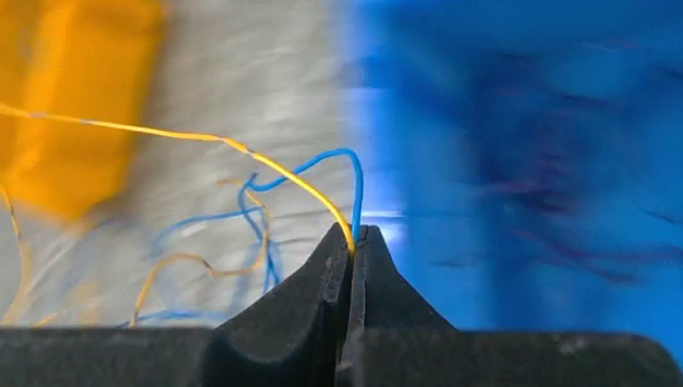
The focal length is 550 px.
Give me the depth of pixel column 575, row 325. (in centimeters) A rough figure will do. The camera is 26 centimeters from pixel column 575, row 325.
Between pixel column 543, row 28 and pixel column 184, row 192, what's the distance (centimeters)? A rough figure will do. They're about 26 centimeters apart.
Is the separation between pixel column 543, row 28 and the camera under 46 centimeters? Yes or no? yes
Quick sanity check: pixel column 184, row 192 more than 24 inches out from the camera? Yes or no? no
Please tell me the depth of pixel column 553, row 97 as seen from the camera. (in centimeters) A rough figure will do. Its depth is about 27 centimeters.
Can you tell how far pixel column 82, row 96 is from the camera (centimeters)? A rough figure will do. Roughly 36 centimeters.
